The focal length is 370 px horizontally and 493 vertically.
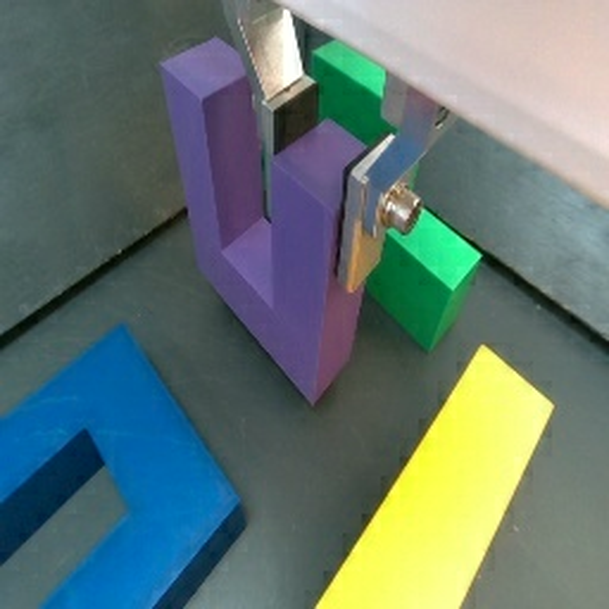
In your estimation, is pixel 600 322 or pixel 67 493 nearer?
pixel 67 493

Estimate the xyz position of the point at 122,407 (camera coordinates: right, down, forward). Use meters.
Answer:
(-0.083, 0.036, 0.176)

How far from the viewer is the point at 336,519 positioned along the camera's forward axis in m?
0.182

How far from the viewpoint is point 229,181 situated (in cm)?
19.2

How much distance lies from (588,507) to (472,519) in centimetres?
8.8

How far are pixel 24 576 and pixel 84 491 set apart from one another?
0.108 ft

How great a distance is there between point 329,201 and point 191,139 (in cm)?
8.7

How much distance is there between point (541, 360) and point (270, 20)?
0.214 m

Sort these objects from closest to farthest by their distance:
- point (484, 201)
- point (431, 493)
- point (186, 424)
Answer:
point (431, 493)
point (186, 424)
point (484, 201)

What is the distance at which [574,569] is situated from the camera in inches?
6.83

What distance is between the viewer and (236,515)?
0.162 metres

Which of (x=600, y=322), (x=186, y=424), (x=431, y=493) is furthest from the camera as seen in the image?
(x=600, y=322)

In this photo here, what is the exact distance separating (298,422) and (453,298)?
3.91 inches

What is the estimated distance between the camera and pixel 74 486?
18.3 centimetres

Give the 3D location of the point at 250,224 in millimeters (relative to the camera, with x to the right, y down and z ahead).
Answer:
(-27, -36, 220)

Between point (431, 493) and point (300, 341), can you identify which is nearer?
point (431, 493)

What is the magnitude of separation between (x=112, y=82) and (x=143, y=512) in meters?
0.212

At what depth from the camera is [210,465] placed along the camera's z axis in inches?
6.45

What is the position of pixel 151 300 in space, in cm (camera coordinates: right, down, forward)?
(-9.7, -0.3, 24.5)

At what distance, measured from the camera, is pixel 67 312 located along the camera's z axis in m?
0.240

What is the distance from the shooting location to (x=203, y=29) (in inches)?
11.23

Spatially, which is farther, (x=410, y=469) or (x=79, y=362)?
(x=79, y=362)

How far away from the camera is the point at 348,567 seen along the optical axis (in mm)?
139
